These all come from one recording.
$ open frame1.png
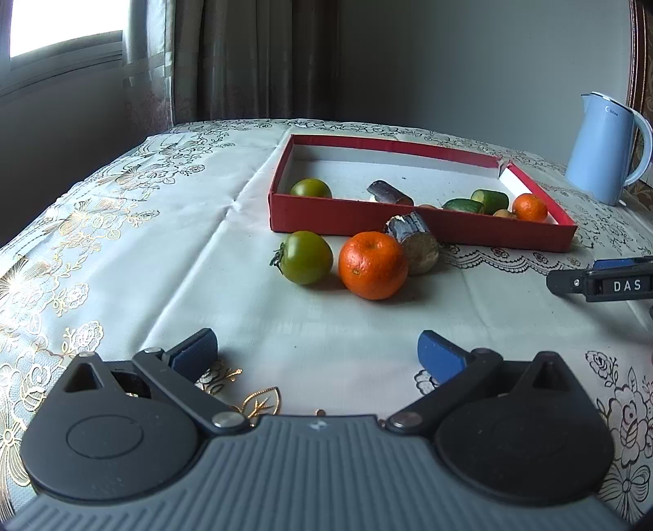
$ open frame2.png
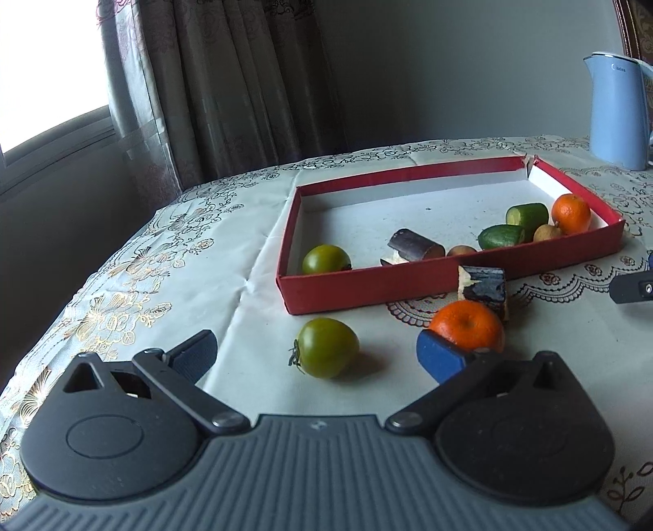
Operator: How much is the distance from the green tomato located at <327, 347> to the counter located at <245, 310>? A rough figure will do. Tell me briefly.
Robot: I'd say 10 cm.
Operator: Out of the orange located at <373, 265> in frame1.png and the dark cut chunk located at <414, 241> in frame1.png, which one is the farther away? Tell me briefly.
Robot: The dark cut chunk is further.
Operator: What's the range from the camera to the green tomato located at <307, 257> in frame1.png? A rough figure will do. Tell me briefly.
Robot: It's roughly 19 cm from the lens.
